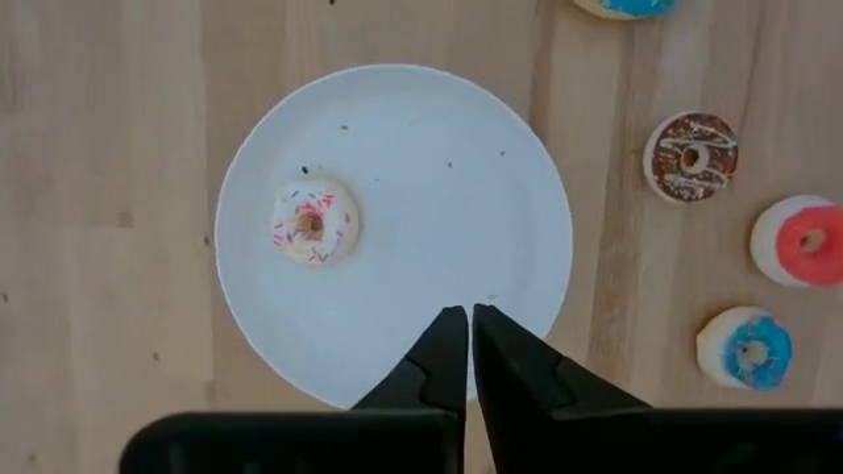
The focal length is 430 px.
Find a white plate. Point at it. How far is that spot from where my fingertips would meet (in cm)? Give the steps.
Where the fingertips would meet: pixel (464, 316), depth ≈ 11.0 cm
White plate: pixel (394, 157), depth ≈ 24.4 cm
Ahead = object depth − fingertip depth = 24.4 − 11.0 = 13.4 cm
Right of the fingertips ≈ -2.7 cm
Down from the fingertips ≈ -6.7 cm
Total distance = √(ahead² + right² + down²) = √(13.4² + (-2.7)² + (-6.7)²) = 15.2 cm
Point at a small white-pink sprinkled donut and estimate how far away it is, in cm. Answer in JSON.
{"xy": [314, 220], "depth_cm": 23.7}
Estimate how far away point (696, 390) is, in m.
0.264
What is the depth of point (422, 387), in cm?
6.3
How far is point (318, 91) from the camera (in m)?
0.224
